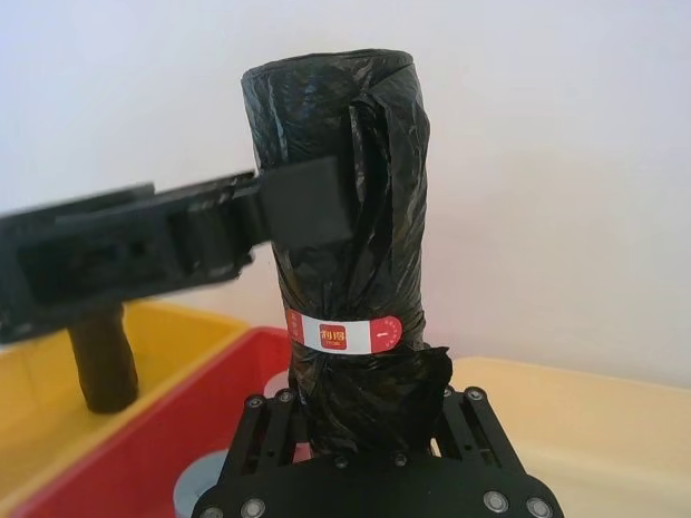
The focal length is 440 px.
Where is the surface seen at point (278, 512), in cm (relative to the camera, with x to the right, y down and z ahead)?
(-1.6, 5.9, 10.1)

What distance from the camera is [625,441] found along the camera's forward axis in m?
0.33

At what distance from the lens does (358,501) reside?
10.4 centimetres

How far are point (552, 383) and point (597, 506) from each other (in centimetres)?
8.8

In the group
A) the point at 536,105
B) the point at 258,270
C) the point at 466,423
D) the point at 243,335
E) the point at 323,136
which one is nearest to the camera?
the point at 323,136

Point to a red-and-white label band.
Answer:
[343, 332]

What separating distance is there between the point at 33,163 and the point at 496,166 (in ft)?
1.92

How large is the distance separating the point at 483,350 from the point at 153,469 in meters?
0.30

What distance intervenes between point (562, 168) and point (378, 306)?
283 millimetres

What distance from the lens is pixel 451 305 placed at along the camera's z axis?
41.8 centimetres

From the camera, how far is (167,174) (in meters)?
0.50

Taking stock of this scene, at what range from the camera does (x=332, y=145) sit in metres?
0.10

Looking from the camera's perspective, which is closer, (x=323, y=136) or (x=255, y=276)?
(x=323, y=136)

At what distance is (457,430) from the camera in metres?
0.13

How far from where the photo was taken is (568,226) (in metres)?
0.35

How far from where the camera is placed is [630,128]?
310mm

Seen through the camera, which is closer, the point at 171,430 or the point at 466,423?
the point at 466,423

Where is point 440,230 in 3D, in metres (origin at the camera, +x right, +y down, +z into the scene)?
(0.086, -0.026, 0.396)
